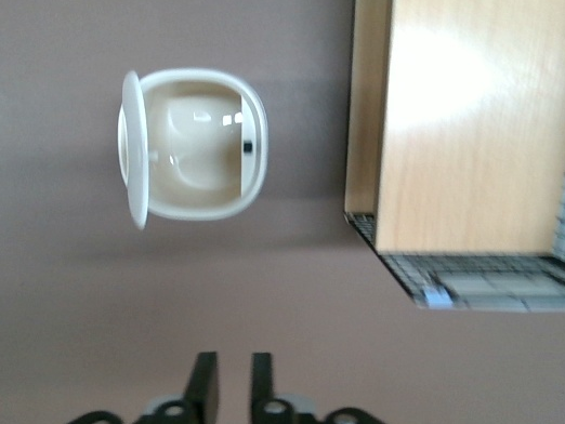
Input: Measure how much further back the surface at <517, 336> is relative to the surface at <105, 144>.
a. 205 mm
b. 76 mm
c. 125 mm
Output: b. 76 mm
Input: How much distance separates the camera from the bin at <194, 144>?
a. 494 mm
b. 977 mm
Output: a. 494 mm
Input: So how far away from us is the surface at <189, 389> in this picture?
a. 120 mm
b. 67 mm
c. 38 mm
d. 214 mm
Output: a. 120 mm
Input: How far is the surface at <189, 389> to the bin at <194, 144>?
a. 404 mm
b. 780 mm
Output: a. 404 mm
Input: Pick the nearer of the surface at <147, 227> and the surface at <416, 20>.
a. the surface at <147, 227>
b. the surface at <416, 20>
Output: b. the surface at <416, 20>
